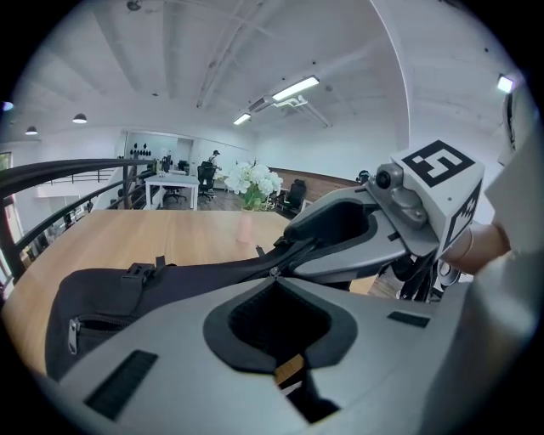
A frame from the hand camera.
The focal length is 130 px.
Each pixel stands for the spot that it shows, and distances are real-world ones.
Calculate the distance from the spot at column 325, row 132 to the spot at column 303, row 171. 1.23m.
Can you tell how far the spot at column 225, row 114 is from the camera? 4.18m.
Determine the distance from the spot at column 259, row 186 to the spot at column 258, row 104. 3.56m.
